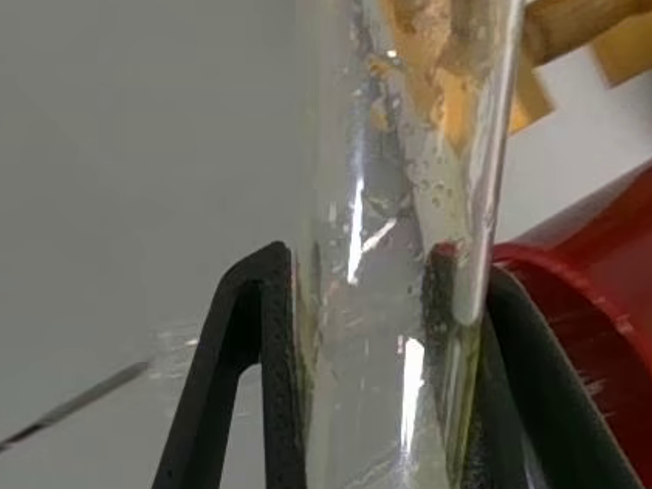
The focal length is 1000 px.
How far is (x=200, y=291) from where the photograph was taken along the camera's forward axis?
1.380 feet

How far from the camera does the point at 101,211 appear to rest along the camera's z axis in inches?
16.16

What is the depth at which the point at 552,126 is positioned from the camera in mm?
359

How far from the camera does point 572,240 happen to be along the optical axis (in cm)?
23.9

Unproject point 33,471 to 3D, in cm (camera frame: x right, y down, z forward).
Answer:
(-11.6, 9.0, 38.6)

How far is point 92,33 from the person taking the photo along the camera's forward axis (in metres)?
0.42

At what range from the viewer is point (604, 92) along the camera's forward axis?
12.95 inches

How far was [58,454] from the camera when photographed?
0.39m

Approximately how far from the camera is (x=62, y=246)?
1.323 ft

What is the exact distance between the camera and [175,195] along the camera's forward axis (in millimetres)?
423
